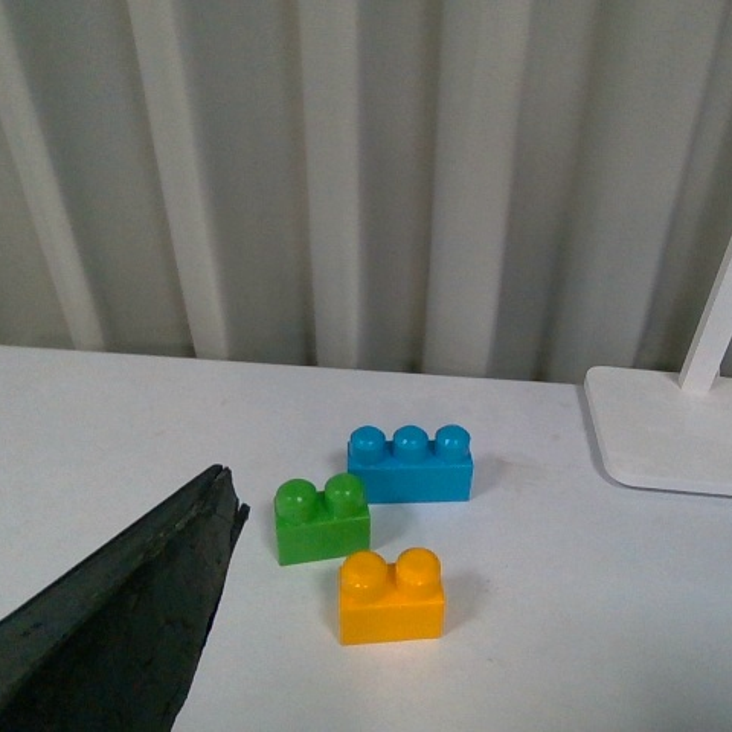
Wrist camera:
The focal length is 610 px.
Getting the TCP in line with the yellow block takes 1.3in to the left and 9.2in down.
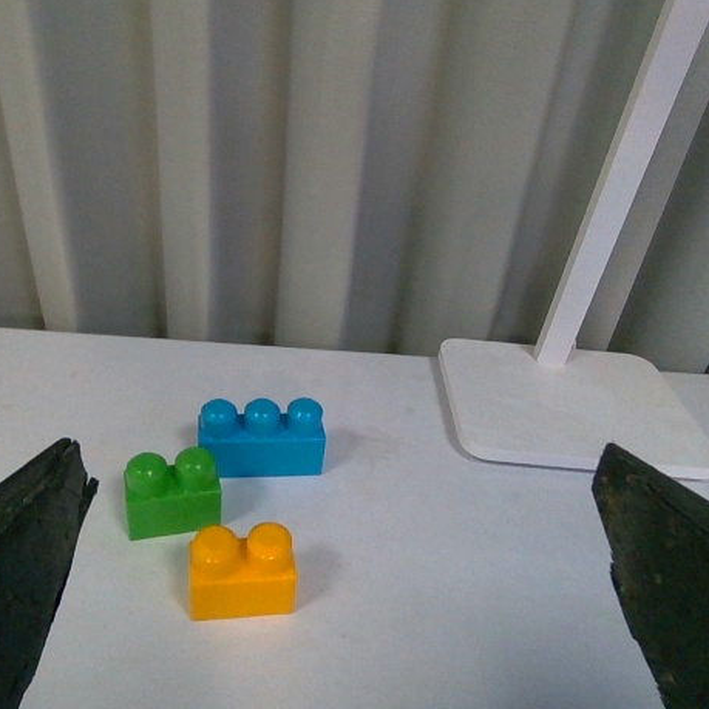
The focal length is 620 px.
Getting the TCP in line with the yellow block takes 1.2in to the left and 9.2in down.
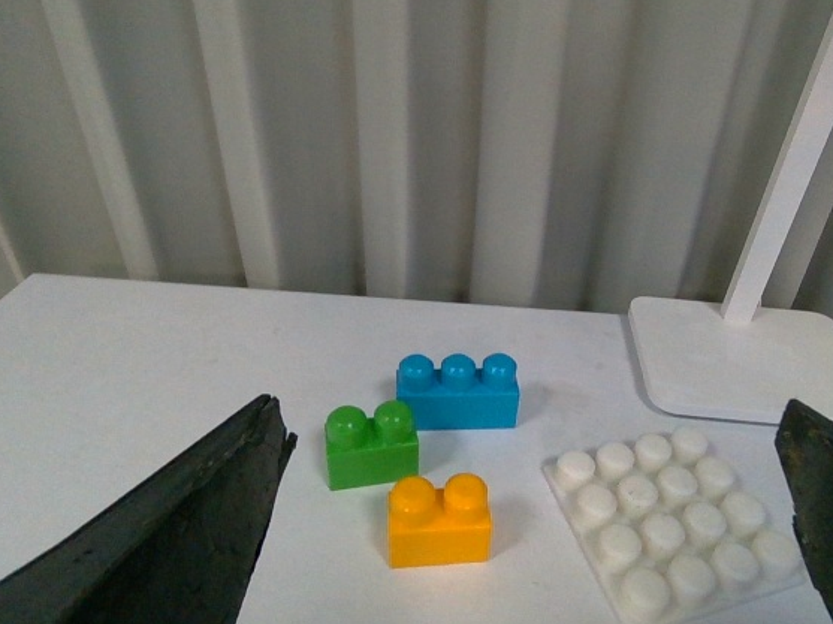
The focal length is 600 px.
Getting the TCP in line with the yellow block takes 1.2in to the left and 9.2in down.
